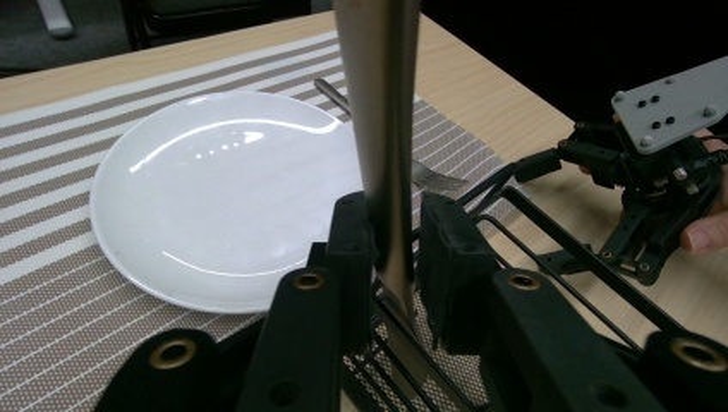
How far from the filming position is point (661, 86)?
0.232 m

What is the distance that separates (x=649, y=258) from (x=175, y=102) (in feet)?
1.261

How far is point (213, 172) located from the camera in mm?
284

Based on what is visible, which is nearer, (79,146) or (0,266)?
(0,266)

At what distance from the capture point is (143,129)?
28.3cm

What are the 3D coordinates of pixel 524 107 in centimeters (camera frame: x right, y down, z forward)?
(18.3, -11.3, 42.4)

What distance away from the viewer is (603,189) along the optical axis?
362 mm

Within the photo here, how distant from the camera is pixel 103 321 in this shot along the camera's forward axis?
0.213 meters

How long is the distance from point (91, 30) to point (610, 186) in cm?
168.4

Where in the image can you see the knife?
(385, 136)

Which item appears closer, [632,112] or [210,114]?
[632,112]

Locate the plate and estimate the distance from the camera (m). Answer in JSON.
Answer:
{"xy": [215, 187], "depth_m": 0.276}

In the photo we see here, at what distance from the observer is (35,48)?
1.225 meters

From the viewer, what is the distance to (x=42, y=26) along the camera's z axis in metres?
1.295

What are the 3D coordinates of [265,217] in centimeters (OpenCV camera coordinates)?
(-7.1, 0.8, 26.9)

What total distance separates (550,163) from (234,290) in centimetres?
27.6

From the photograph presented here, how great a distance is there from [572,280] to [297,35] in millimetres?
376

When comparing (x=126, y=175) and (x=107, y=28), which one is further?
(x=107, y=28)

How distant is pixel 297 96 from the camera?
361mm
